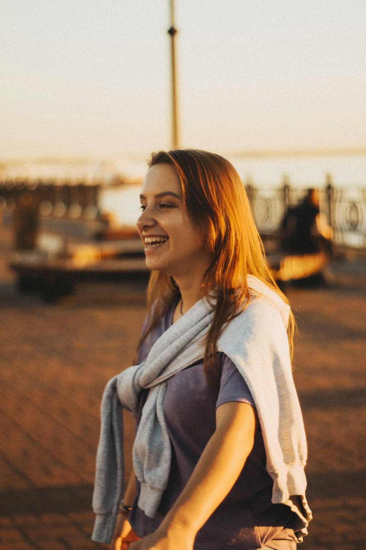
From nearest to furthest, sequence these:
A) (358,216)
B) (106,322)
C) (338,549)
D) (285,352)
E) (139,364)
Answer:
(285,352), (139,364), (338,549), (106,322), (358,216)

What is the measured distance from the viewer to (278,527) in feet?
6.15

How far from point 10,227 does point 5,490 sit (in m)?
24.4

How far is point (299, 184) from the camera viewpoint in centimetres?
1872

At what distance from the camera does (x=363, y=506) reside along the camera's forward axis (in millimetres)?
4270

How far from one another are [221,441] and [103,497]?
920 millimetres

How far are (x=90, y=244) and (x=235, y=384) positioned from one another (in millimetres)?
12411

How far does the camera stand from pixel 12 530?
4020 millimetres

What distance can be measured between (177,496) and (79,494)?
277 centimetres

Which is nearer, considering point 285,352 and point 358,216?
point 285,352

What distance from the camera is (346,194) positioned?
657 inches

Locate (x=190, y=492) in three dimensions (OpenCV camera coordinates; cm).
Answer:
(2, 51, 157)

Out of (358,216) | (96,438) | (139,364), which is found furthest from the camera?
(358,216)

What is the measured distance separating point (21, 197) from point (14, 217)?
2169 millimetres

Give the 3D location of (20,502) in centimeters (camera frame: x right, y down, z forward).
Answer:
(-105, 147, 437)

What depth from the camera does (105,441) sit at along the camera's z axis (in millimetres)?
2373

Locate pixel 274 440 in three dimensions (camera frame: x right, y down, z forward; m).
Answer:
(0.24, 0.43, 1.74)

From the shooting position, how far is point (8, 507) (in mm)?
4285

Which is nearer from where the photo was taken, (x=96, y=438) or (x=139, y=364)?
(x=139, y=364)

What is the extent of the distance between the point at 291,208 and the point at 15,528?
445 inches

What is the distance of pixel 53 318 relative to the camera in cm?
1062

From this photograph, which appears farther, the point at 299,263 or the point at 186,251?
the point at 299,263

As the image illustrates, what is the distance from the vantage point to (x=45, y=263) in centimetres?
1184
